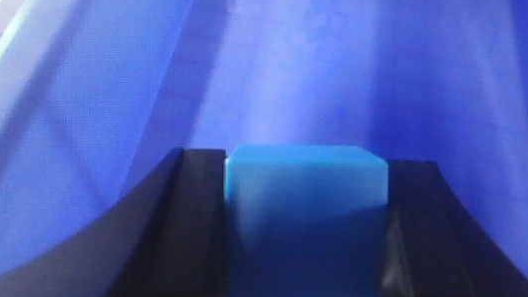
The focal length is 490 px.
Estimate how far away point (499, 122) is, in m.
0.429
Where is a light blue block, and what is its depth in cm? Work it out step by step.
Pixel: (303, 216)
Endpoints: (226, 235), (384, 237)
Span in pixels = √((384 - 226)² + (237 - 235)²) = 158 px
True span ≈ 3.1 cm
Depth = focal length × true span / span in pixels = 490 × 3.1 / 158 = 9.6 cm
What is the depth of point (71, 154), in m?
0.248
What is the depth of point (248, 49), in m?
0.427
